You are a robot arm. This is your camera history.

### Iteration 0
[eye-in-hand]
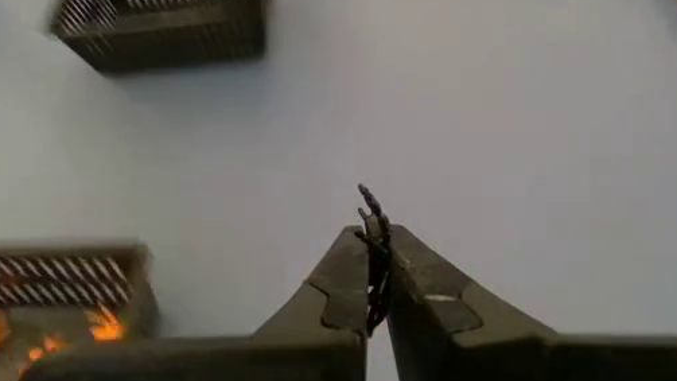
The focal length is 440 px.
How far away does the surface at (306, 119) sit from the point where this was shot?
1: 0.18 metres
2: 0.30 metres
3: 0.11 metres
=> 2

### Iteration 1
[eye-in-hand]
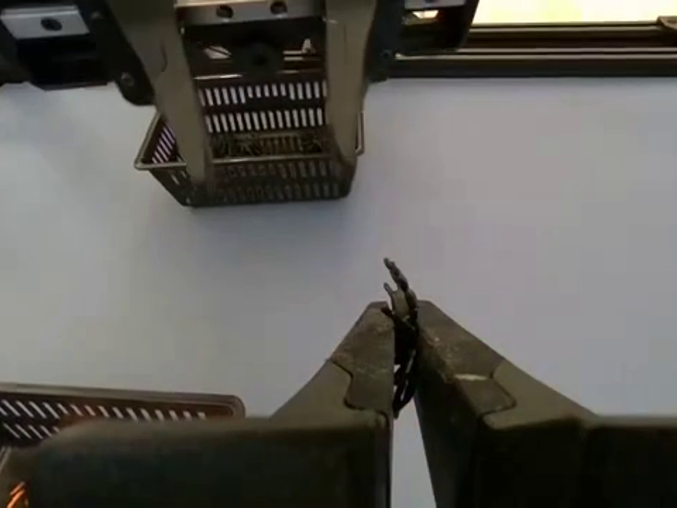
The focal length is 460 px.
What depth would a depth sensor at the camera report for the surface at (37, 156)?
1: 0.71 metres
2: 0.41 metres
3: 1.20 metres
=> 2
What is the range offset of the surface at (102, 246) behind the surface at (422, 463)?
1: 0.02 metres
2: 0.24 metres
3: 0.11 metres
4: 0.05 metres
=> 3
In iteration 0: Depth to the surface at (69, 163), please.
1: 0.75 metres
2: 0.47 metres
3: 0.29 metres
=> 3

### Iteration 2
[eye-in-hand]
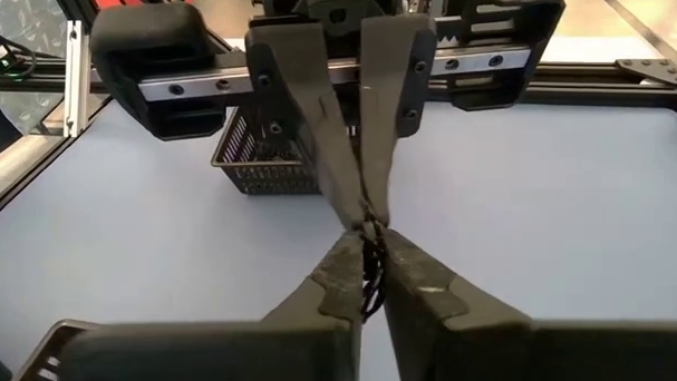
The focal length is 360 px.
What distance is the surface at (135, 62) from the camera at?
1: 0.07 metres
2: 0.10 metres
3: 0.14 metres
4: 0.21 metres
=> 3
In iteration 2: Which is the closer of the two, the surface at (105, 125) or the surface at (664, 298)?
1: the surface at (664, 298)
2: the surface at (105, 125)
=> 1
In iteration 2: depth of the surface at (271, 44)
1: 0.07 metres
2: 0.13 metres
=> 2

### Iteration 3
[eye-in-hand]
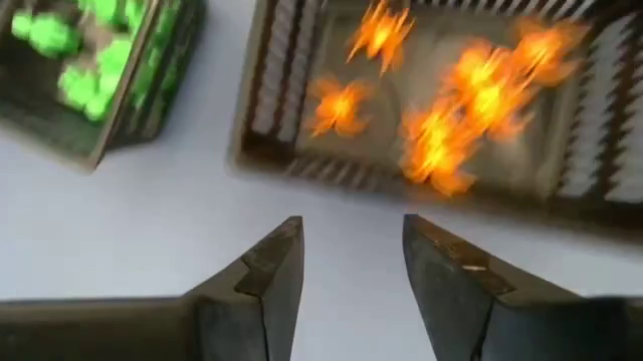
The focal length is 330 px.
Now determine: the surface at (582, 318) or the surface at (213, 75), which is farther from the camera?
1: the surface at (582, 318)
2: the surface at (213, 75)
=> 2

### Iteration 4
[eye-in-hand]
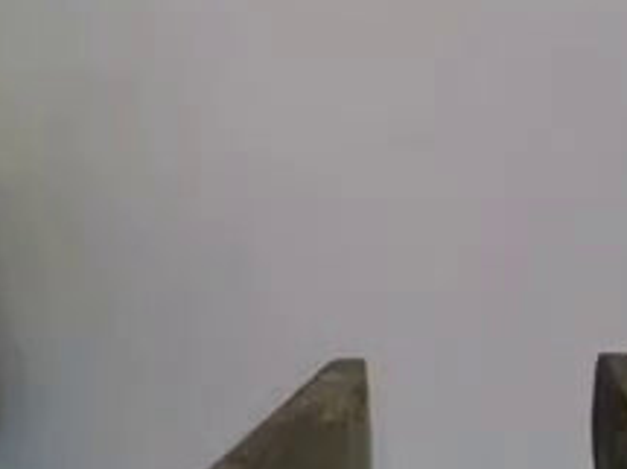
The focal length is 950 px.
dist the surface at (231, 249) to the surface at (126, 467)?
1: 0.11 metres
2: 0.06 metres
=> 2
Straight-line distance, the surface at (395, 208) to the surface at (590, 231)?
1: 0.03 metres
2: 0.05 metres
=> 2
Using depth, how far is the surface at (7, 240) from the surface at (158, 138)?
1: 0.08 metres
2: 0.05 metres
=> 2

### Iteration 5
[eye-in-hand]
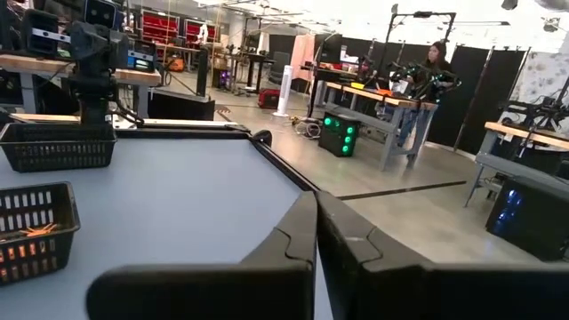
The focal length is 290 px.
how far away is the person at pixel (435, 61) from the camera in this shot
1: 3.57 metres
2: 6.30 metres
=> 1
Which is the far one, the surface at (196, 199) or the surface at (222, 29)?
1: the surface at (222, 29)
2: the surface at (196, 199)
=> 1
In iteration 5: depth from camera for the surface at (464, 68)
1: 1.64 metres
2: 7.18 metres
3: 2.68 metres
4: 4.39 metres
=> 4
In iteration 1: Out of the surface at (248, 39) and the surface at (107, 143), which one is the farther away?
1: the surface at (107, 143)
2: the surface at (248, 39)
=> 1
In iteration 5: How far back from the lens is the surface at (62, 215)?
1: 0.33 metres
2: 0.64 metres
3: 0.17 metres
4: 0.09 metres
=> 1
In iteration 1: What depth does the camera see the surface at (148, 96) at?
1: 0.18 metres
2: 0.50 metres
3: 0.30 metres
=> 1
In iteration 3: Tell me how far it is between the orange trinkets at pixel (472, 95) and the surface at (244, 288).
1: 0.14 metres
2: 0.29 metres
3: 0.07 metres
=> 1
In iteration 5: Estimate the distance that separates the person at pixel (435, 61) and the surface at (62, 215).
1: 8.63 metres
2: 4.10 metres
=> 2
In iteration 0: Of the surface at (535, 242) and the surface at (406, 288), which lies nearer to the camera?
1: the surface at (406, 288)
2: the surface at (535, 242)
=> 1
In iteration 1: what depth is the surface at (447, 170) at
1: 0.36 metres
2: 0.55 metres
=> 1
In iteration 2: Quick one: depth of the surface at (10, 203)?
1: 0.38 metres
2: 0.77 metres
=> 1
